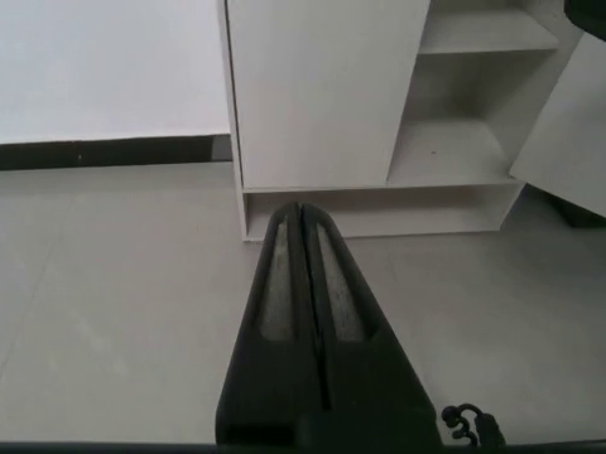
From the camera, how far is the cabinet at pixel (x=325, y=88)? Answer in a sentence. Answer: The camera is 549 mm from the cabinet at pixel (x=325, y=88).
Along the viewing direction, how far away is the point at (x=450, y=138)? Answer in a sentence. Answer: The depth is 760 mm.
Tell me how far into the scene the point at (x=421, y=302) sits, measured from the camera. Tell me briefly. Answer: About 697 mm.
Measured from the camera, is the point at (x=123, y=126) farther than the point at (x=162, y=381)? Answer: Yep.
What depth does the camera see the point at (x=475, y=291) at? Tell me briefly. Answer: About 716 mm from the camera.
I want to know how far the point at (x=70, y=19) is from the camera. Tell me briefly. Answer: Depth: 675 mm.
